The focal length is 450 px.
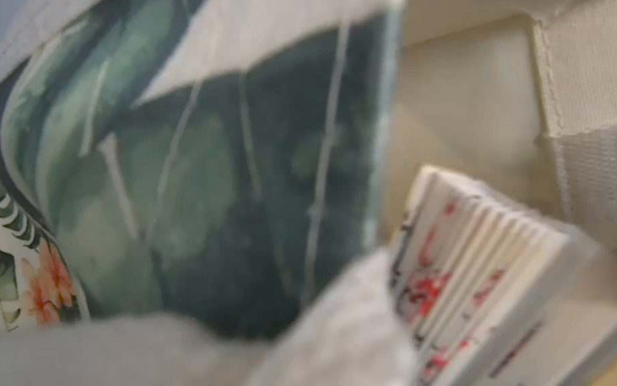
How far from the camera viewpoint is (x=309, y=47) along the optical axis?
0.05 m

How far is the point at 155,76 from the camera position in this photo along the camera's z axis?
0.07 metres

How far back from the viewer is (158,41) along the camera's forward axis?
0.07 m

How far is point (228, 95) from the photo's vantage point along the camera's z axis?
5.9 cm

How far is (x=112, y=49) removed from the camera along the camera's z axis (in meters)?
0.08

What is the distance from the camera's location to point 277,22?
55 millimetres

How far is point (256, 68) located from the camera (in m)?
0.06

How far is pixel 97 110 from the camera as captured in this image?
0.08 m
